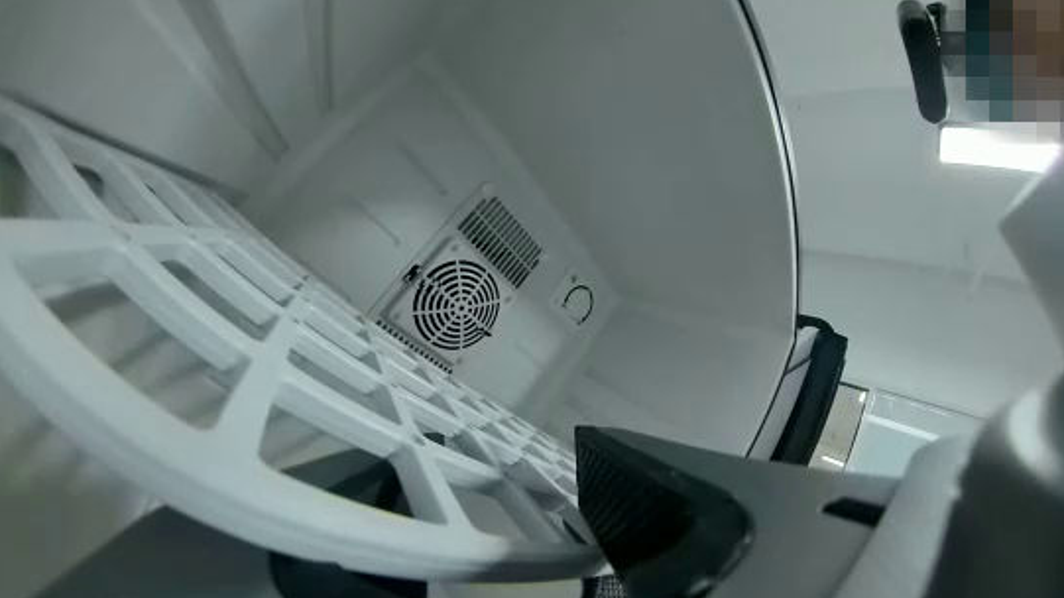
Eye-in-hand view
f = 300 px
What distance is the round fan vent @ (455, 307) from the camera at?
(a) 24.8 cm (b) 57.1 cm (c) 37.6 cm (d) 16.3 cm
a
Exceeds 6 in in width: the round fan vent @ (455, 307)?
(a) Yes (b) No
b
